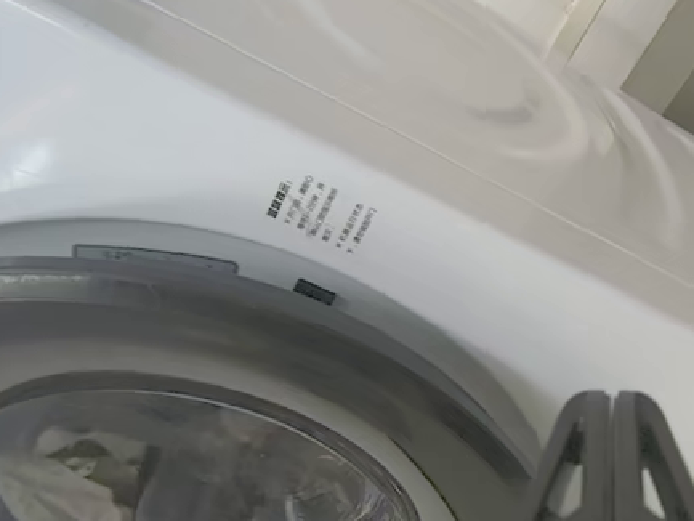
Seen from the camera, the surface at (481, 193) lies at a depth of 38.5 cm.
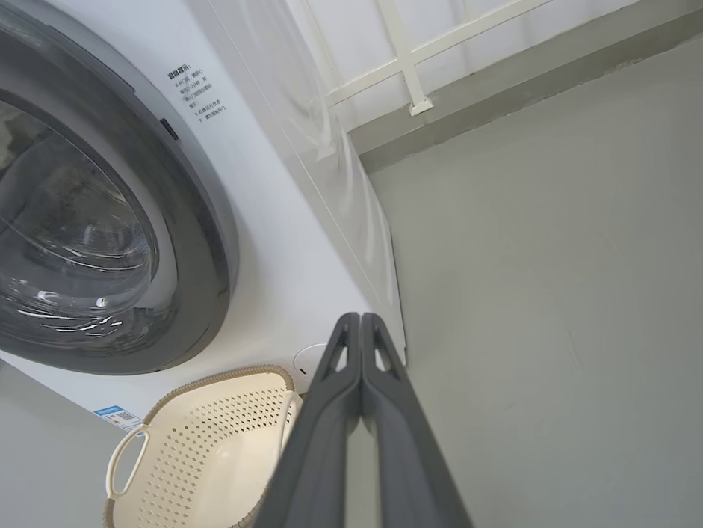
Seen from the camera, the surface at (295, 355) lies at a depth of 53.6 cm.
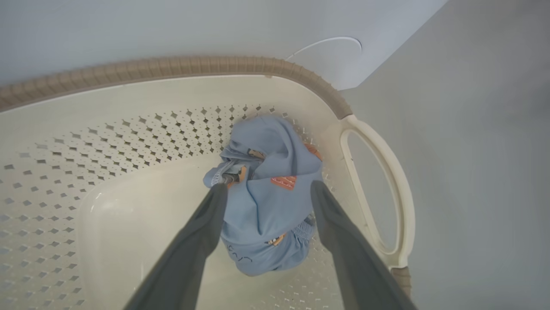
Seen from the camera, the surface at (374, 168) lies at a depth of 30.4 cm.
